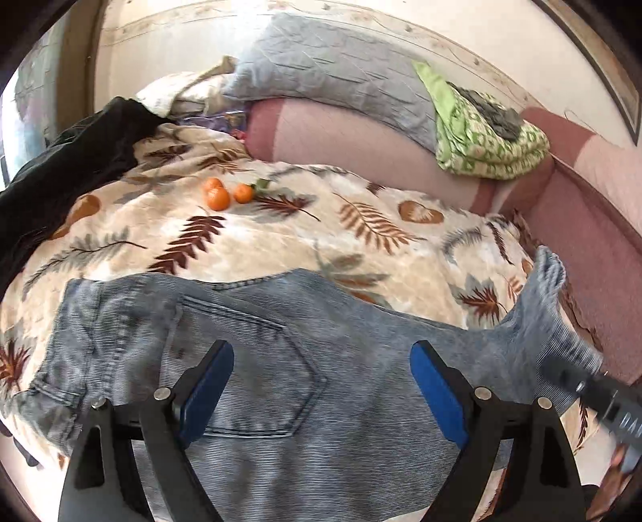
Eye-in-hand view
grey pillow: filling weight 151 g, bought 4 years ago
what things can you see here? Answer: jeans, leaf-print blanket, small orange fruits, grey pillow, pink cushion, green and black cloths, gripper
From the camera, how far is the spot seen at (486, 137)? I need it in millimetres. Answer: 449 mm
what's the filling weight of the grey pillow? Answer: 151 g
What's the z-distance of the pink bolster seen at (353, 149) from the camera? I need it in millimetres. Answer: 588 mm
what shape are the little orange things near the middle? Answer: round
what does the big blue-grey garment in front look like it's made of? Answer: denim
I want to know how far the leaf-patterned blanket seen at (281, 237) is from the spot seen at (486, 137). I need it in millimetres. Answer: 576 mm
is the camera less than 800 mm away from the leaf-patterned blanket seen at (281, 237) Answer: Yes
